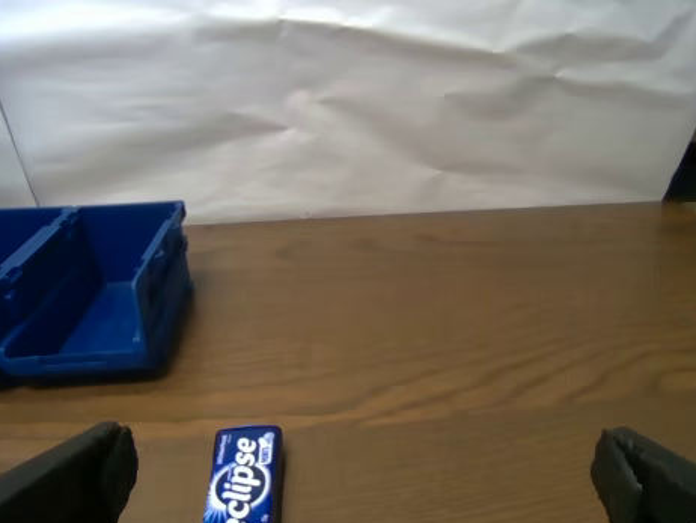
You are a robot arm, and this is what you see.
### How far above or below the gripper's pointing line does the blue mint box near 243,504 sit in the in-hand camera?
a) 0.15 m down
b) 0.15 m up
a

### How much lateral travel brings the tool tip in line with the blue mint box near 243,504?
a) 0.07 m to the right
b) 0.07 m to the left
b

### What's the depth of the blue mint box near 243,504 in this frame?
a) 0.37 m
b) 0.25 m
b

